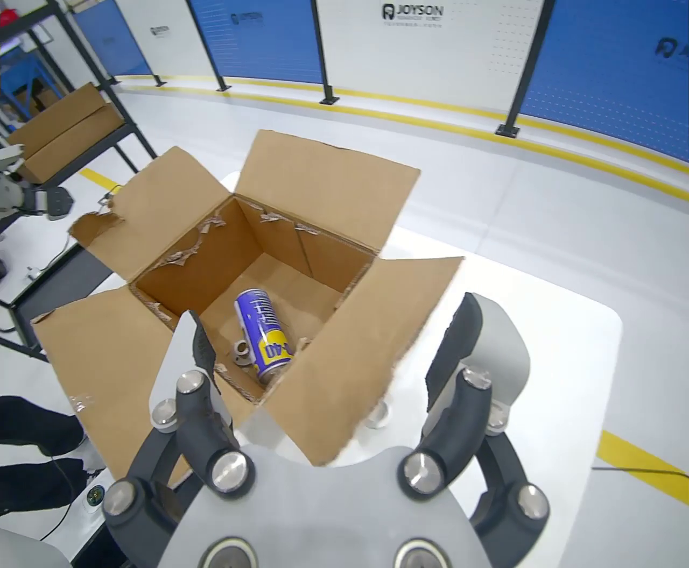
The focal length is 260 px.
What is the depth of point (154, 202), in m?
0.42
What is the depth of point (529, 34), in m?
1.32
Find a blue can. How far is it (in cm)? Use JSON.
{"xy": [266, 340], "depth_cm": 41.3}
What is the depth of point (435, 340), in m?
0.44
